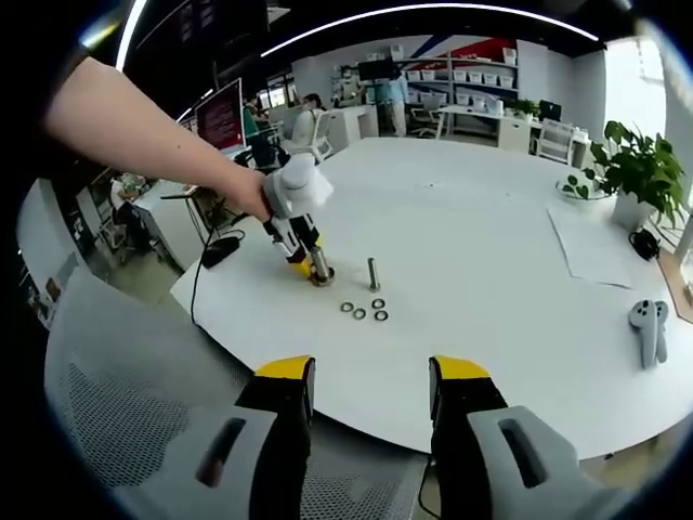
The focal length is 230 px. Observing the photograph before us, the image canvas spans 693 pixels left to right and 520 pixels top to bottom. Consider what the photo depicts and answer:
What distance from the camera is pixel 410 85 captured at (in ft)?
12.833

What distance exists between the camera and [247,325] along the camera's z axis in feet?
1.086

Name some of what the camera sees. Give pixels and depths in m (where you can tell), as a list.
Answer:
- white table [487,282]: 0.325 m
- mesh chair [119,423]
- controller [646,325]
- thinner upright threaded stud [373,274]: 0.335 m

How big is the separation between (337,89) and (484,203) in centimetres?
484.0

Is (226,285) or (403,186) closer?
(226,285)

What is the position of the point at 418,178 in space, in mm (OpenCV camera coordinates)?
(177, -245, 646)

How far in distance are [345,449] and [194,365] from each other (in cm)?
29.2

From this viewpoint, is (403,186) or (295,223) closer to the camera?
(295,223)

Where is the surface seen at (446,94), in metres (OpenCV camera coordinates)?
(1.886, -3.586, 3.751)

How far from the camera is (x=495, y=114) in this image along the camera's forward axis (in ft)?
7.793

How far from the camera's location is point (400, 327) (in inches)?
11.68

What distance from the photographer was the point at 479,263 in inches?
14.08

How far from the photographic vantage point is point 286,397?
0.232 ft

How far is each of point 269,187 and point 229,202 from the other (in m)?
0.067

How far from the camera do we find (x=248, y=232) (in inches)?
21.89

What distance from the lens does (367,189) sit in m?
0.628

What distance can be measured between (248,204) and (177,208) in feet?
6.222

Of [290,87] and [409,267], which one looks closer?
[409,267]
